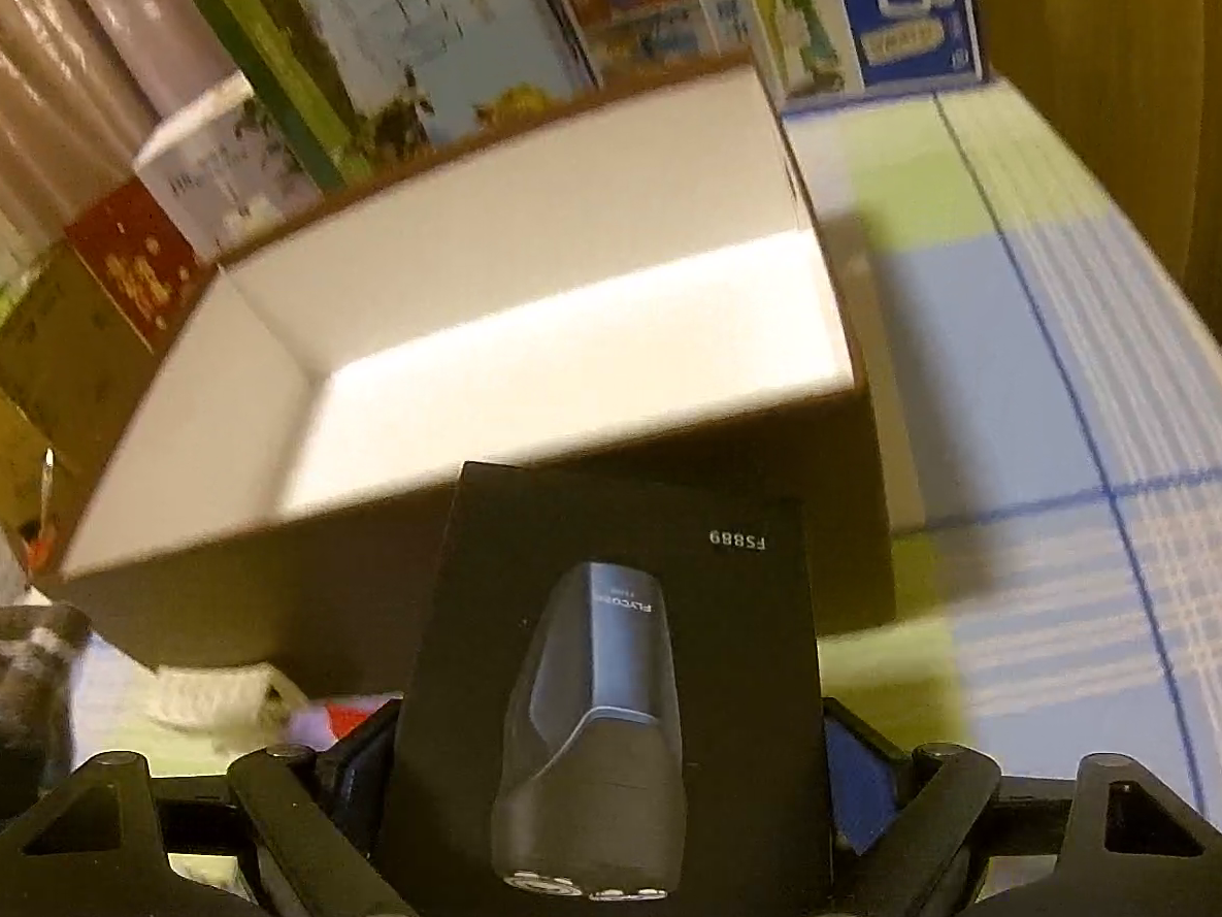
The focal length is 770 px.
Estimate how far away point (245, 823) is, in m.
0.08
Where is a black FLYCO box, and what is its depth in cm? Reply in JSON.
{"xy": [611, 746], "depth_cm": 10.1}
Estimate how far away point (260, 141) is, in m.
0.47
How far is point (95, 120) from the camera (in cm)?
121.2
